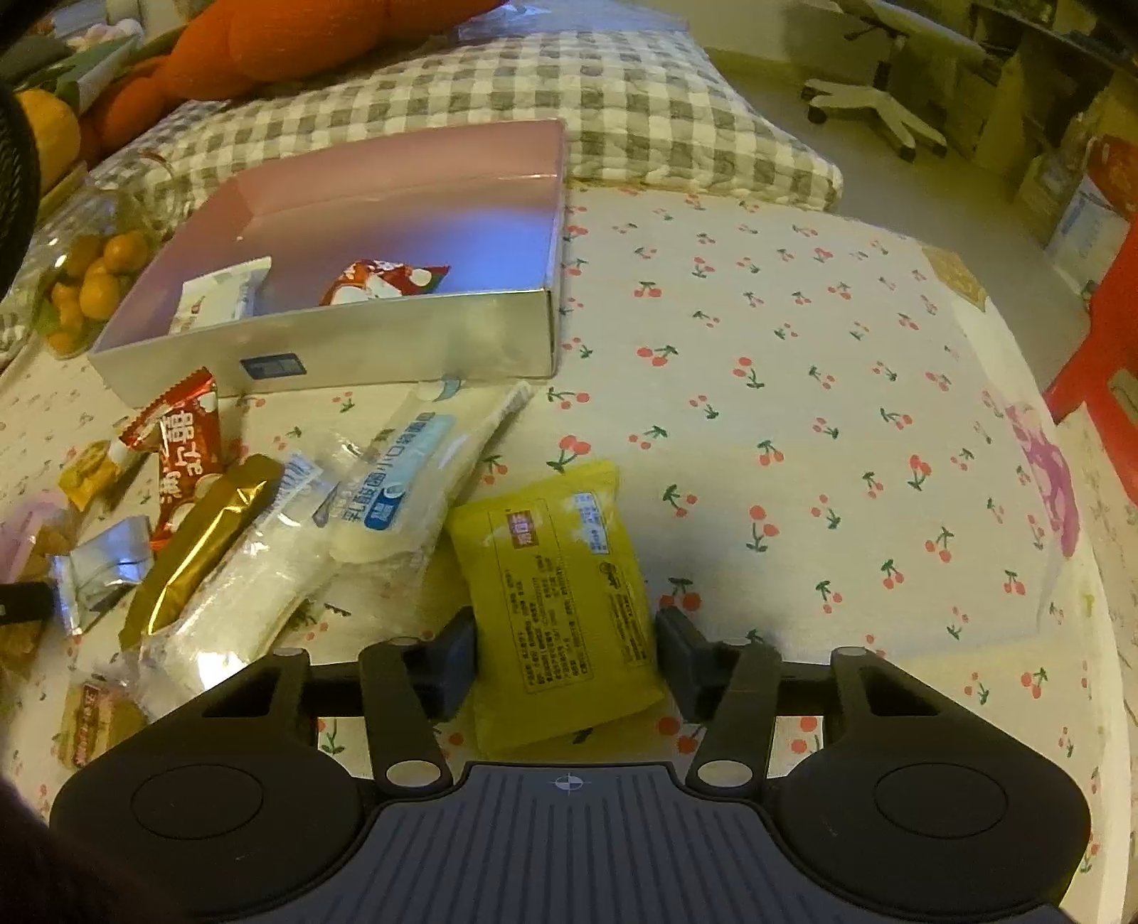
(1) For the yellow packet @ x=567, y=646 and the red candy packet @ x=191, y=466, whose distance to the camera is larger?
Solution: red candy packet
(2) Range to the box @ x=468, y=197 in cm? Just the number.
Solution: 30.9
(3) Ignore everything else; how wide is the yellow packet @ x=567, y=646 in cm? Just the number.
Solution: 4.2
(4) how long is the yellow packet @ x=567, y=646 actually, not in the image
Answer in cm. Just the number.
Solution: 6.5
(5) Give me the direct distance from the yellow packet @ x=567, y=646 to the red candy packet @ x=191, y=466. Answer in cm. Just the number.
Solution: 17.2
